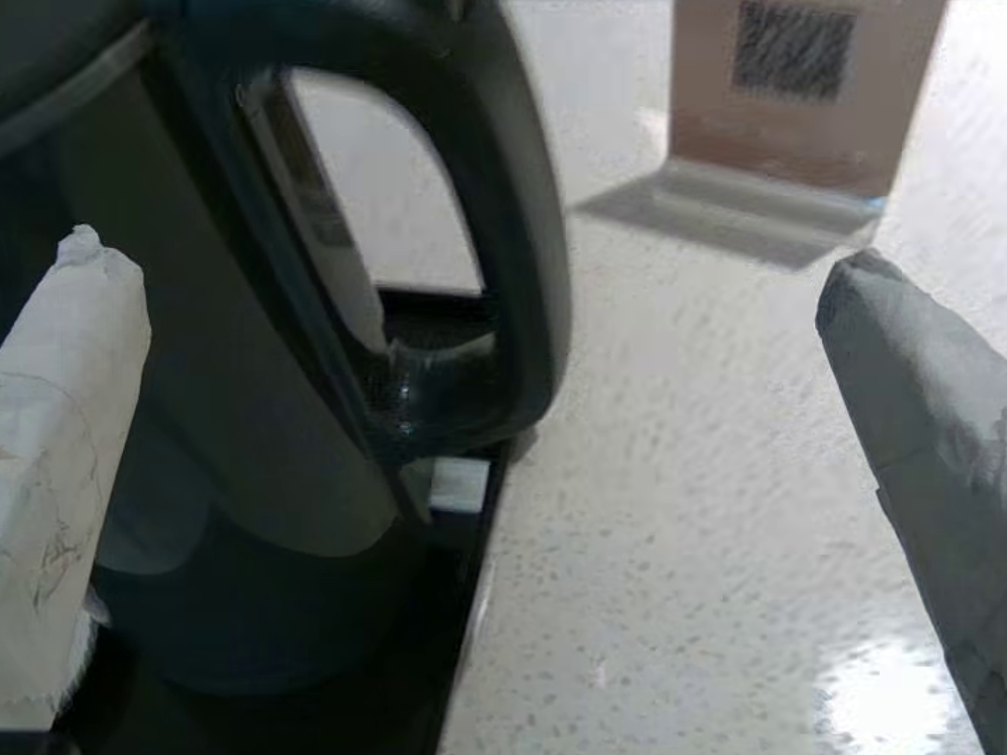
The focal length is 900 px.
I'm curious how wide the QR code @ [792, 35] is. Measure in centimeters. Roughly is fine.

4 centimeters

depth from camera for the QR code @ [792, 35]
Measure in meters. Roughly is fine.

0.36 meters

